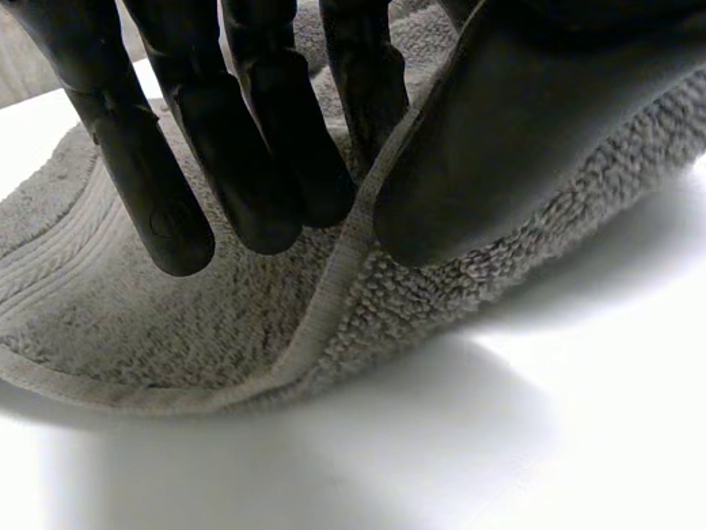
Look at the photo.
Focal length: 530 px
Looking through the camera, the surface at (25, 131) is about 0.490 m away.
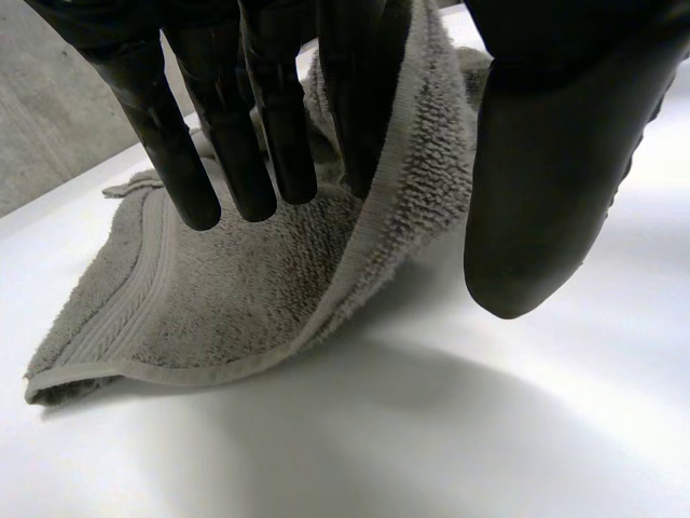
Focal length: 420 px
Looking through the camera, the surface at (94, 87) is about 0.651 m away.
